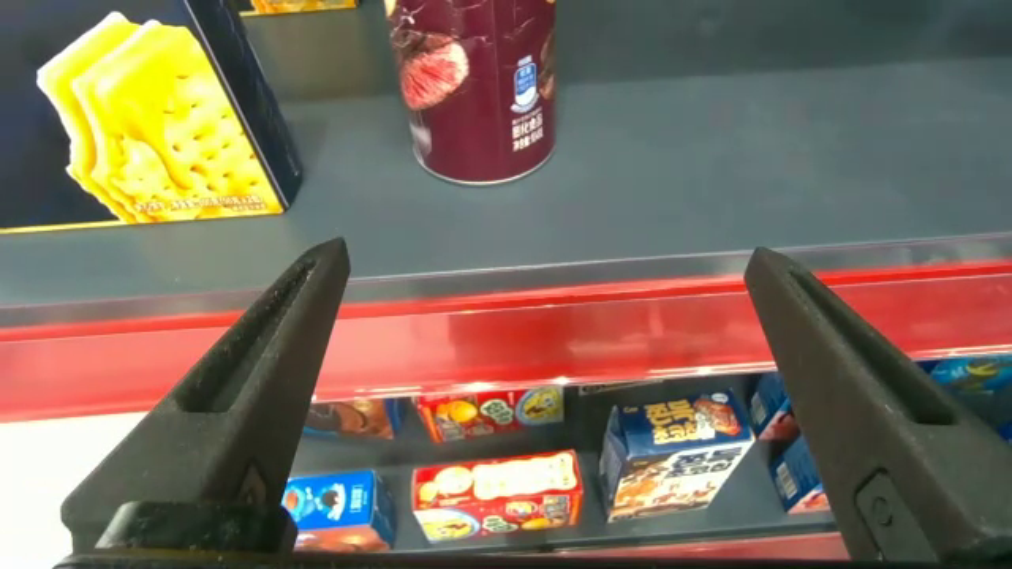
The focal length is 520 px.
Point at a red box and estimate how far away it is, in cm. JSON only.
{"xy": [517, 492], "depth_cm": 45.3}
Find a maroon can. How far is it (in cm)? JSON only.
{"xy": [472, 45], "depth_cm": 18.6}
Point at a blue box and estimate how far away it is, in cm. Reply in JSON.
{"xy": [339, 504], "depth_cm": 44.5}
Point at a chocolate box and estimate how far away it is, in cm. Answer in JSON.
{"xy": [146, 133], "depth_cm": 19.5}
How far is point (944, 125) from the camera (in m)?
0.241
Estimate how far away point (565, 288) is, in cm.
20.6
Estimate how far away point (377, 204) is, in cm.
22.8
